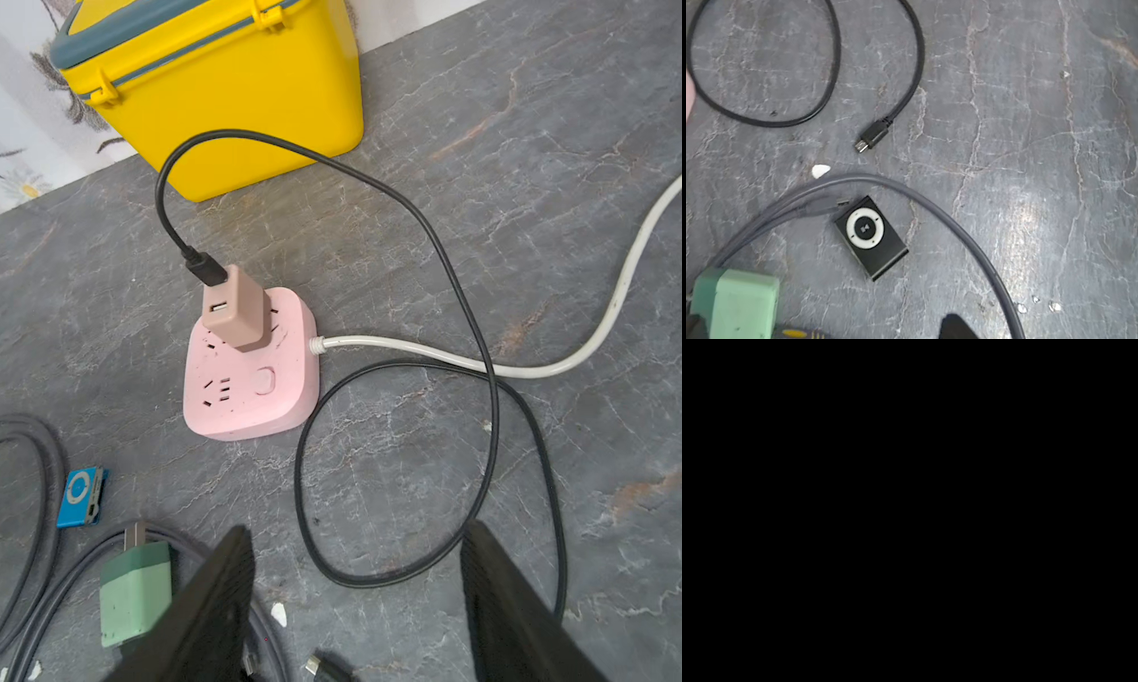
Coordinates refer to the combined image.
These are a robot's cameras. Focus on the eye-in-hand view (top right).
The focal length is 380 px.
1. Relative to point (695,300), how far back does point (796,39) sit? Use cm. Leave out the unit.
8.6
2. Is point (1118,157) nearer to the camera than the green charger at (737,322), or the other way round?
green charger at (737,322)
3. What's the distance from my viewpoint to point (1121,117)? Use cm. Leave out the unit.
31.5
